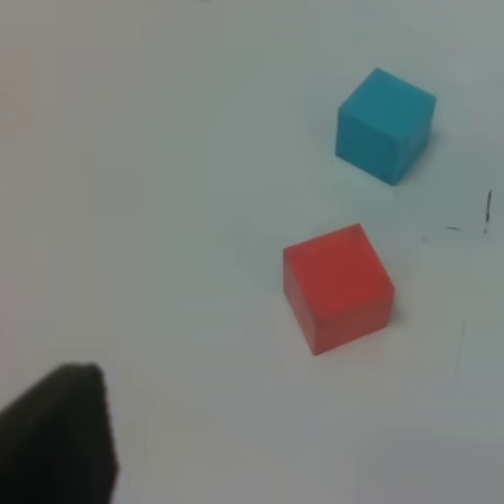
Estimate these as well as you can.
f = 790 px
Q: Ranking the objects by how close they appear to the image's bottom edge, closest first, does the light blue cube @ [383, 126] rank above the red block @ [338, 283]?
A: no
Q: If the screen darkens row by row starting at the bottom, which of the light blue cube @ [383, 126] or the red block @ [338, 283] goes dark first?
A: the red block
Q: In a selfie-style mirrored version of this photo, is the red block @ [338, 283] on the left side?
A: yes
